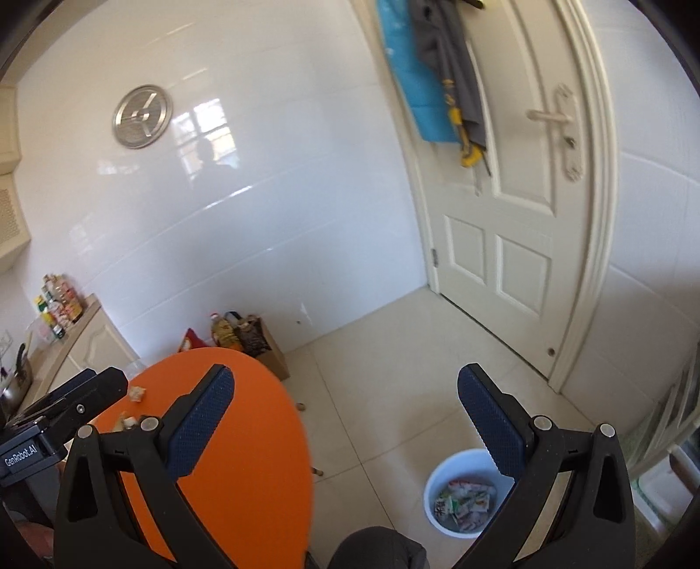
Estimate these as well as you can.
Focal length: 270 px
Distance from camera to the surface at x=259, y=251: does it exceed 530 mm?
[A] Yes
[B] No
-> A
depth from camera for the surface at x=360, y=458
[A] 894 mm
[B] 2424 mm
[C] 3991 mm
[D] 1472 mm
-> A
What's the depth to the surface at x=490, y=428?
[A] 80 mm
[B] 123 mm
-> A
